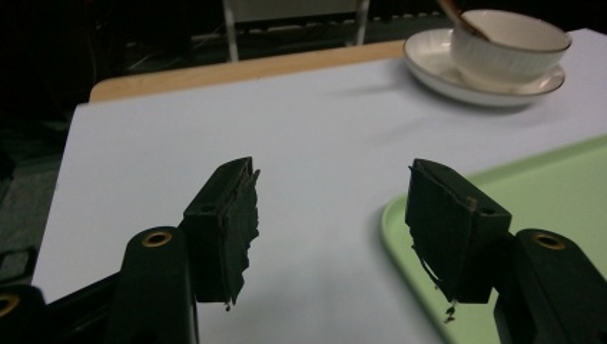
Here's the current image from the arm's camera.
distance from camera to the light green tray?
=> ~0.25 m
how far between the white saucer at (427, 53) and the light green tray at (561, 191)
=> ~0.25 m
